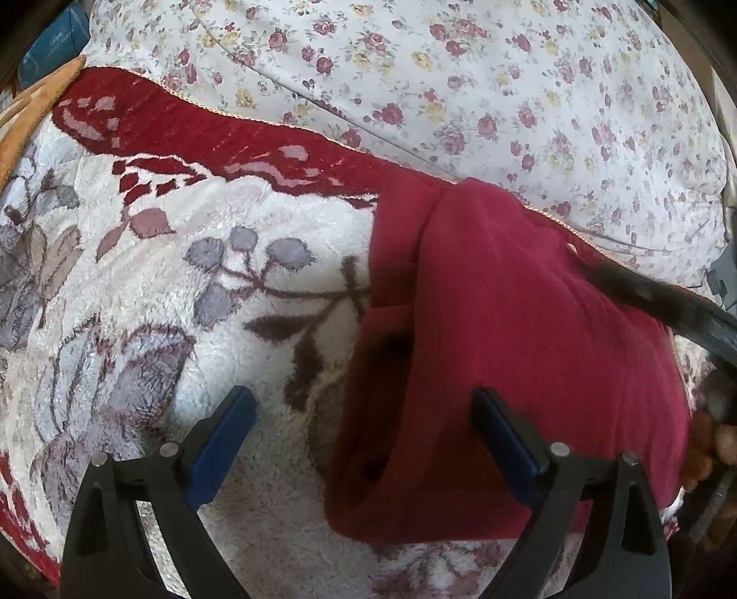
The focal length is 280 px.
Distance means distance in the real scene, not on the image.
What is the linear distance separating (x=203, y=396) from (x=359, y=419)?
0.228ft

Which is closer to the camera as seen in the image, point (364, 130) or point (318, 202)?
point (318, 202)

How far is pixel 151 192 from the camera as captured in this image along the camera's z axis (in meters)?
0.181

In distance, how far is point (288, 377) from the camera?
12.2 centimetres

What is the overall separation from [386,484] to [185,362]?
10.1cm

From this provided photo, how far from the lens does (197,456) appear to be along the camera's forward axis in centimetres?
6.3

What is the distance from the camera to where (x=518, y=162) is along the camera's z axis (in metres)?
0.275

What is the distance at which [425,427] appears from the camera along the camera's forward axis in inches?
3.73

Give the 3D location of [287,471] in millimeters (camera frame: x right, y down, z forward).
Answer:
(-31, 66, 99)

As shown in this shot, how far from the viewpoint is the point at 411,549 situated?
3.59 inches

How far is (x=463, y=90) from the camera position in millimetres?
234

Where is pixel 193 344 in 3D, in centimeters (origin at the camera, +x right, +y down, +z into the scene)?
(-8.2, 1.7, 11.7)

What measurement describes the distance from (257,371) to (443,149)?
11.72 inches

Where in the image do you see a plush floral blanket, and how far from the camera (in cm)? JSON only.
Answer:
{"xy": [175, 322], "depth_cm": 11.4}

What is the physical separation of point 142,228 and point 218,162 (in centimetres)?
10.1

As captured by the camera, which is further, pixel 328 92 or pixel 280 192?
pixel 328 92

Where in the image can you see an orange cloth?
[27,115]

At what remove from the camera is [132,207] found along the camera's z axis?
0.168 metres

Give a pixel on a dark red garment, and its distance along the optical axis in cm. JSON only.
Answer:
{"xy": [515, 349], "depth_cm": 12.0}

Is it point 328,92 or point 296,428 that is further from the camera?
point 328,92
